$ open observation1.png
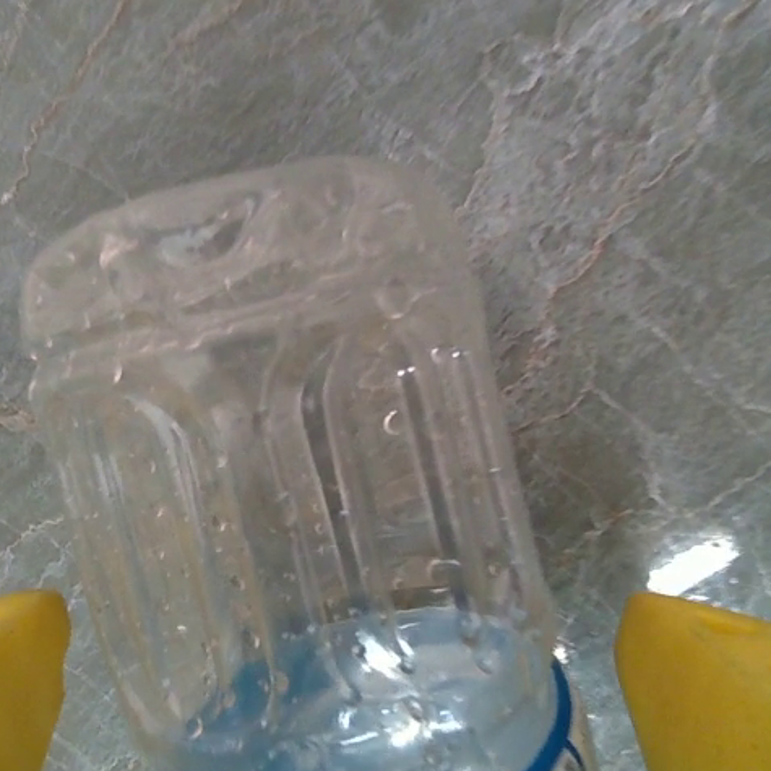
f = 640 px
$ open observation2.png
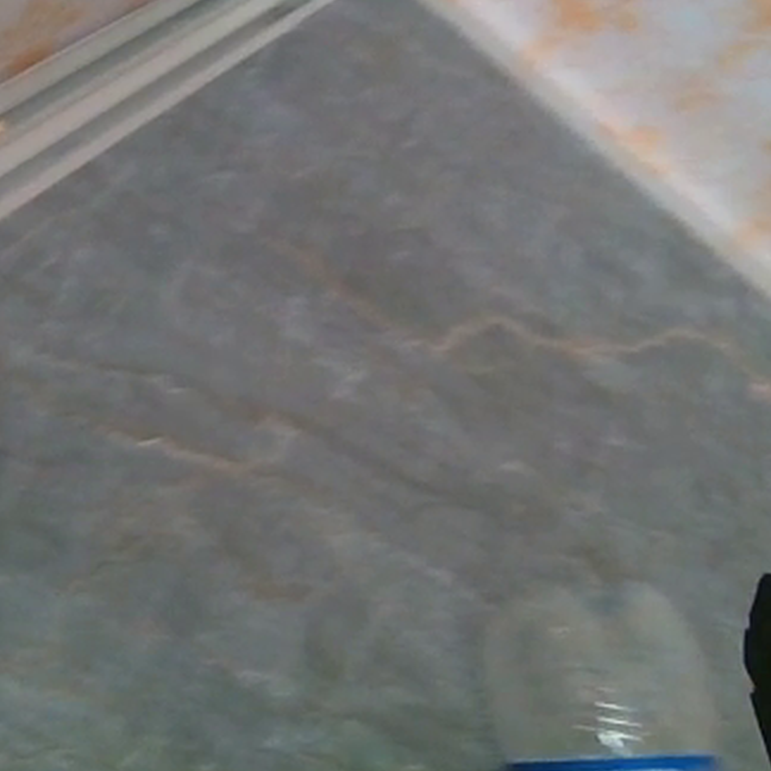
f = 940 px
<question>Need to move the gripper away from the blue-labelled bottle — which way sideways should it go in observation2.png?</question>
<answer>left</answer>
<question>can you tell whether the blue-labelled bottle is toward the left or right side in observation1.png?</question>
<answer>left</answer>
